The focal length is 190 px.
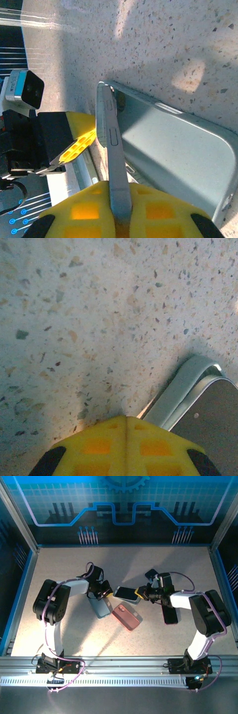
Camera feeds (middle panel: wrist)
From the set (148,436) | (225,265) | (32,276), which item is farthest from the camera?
(225,265)

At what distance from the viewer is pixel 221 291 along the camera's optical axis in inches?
4.01

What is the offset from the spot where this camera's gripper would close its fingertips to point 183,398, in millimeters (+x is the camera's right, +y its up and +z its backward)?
(29, 13, -2)

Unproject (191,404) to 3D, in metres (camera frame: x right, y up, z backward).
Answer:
(0.037, -0.024, -0.098)

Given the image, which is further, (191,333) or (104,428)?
(191,333)

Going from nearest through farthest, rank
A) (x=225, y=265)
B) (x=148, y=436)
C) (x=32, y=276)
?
(x=32, y=276)
(x=148, y=436)
(x=225, y=265)

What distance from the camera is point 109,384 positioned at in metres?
0.08

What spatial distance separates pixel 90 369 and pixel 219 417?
9.2cm

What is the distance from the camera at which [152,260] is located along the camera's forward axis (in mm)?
70

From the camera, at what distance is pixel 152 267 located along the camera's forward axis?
0.07 meters

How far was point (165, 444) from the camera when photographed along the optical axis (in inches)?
2.66

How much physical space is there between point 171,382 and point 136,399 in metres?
0.02

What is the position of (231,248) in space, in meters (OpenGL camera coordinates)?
(0.056, 0.054, -0.093)

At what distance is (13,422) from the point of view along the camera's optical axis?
6.1cm

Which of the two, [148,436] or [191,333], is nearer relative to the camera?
[148,436]

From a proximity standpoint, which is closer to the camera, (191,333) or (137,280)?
(137,280)

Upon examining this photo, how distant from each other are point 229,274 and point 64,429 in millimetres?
110

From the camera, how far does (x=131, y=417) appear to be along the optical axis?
0.285 ft

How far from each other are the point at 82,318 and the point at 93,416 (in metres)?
0.04

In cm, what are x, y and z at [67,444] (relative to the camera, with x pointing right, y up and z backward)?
(-1.7, -3.0, -6.5)

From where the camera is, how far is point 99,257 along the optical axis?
0.06m

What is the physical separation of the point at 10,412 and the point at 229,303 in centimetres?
12.1

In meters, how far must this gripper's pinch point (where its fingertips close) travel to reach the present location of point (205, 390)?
0.05

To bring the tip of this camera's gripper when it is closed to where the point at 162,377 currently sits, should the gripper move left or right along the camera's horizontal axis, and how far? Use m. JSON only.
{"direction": "right", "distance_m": 0.019}

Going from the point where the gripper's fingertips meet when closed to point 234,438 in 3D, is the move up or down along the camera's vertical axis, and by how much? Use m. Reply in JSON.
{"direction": "down", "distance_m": 0.023}

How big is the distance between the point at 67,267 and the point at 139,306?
0.03 metres

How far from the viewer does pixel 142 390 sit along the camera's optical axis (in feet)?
0.30
